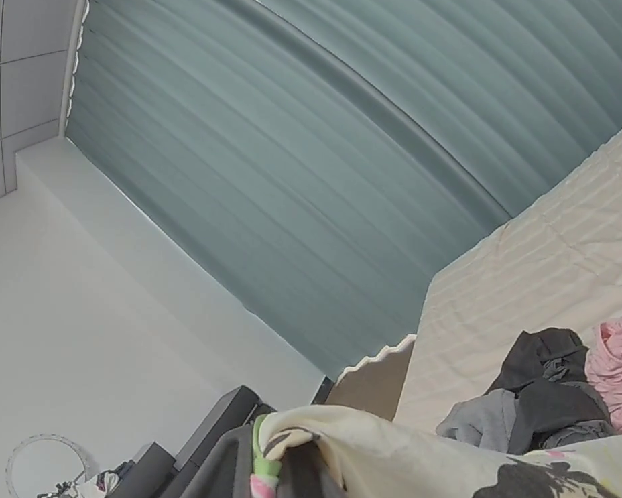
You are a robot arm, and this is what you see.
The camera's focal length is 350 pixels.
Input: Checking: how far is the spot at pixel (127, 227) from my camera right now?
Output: 2.229 metres
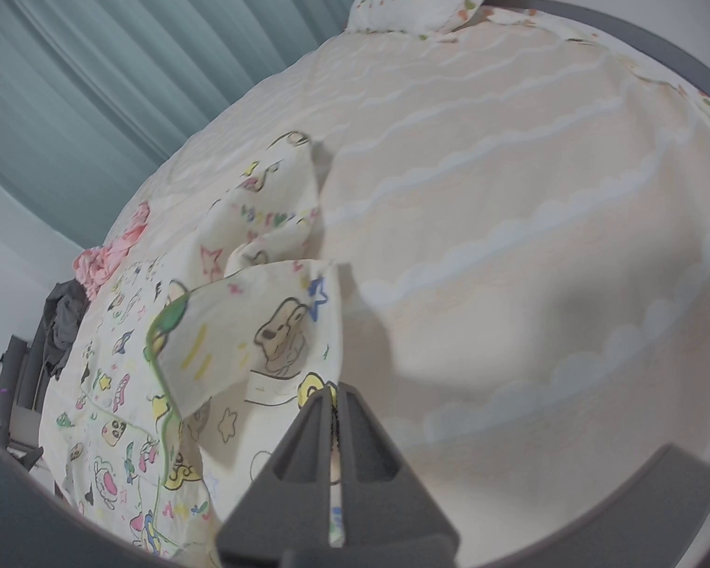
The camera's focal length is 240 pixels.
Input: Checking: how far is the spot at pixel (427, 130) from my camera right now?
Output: 0.189 metres
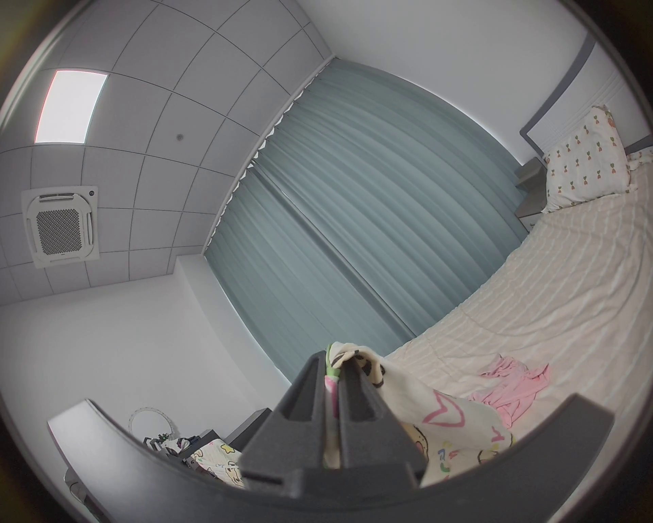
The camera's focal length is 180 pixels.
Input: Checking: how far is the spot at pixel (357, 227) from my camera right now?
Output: 1.461 metres
